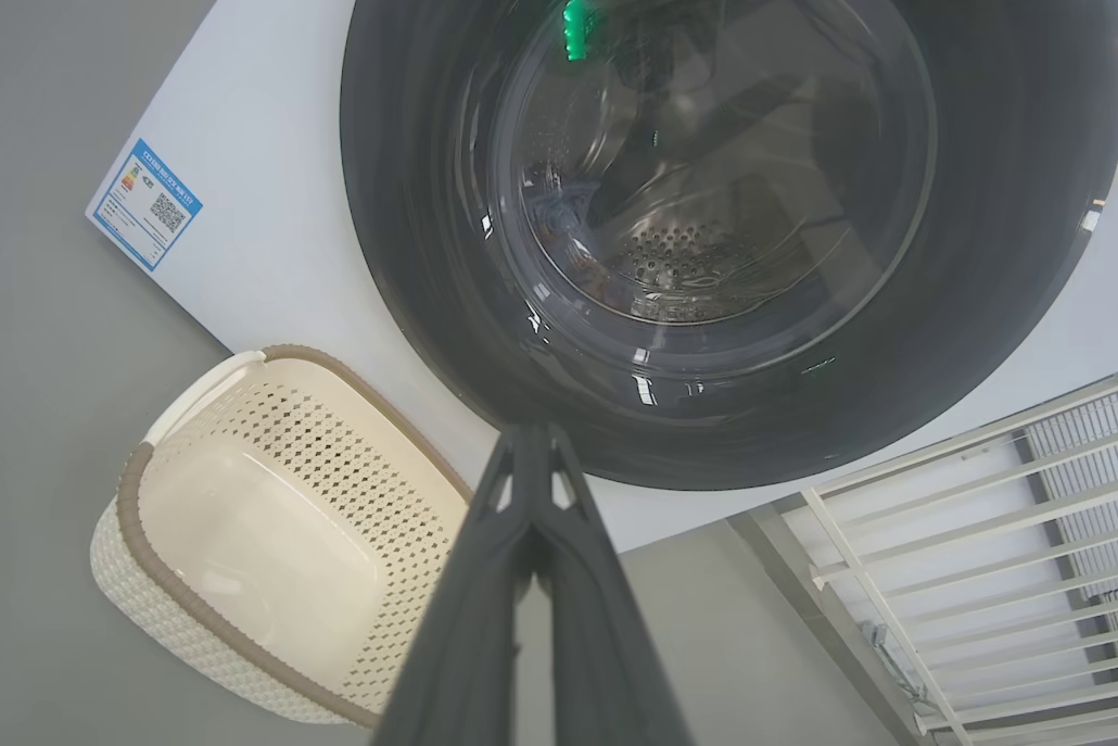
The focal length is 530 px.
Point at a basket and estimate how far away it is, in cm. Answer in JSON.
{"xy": [279, 525], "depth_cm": 51.4}
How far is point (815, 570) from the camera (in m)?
1.821
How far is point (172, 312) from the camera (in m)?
0.510
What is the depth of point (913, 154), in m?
0.335
